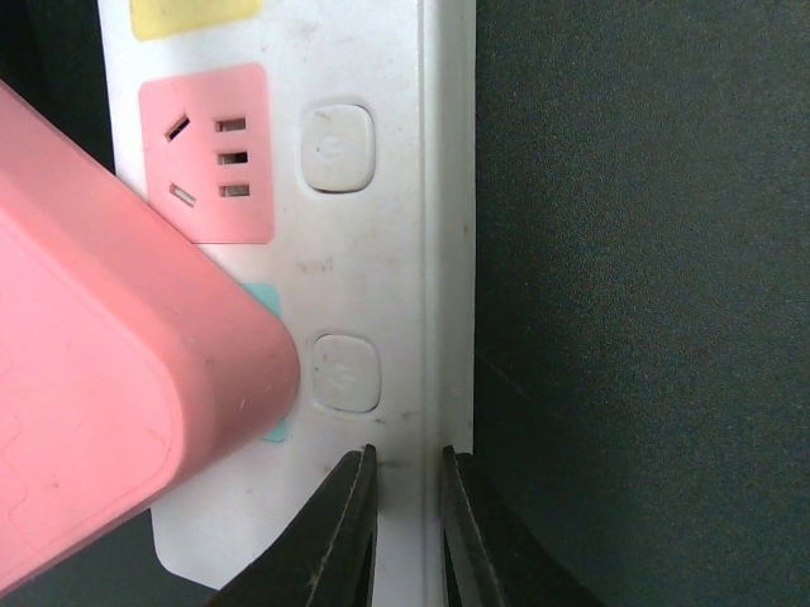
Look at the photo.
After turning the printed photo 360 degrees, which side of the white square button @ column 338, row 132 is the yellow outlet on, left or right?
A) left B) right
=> A
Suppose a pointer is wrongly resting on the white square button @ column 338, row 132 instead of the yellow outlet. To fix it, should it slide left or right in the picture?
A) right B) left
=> B
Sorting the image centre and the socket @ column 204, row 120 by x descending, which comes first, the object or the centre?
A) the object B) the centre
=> B
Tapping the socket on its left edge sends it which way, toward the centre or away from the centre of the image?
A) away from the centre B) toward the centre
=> B
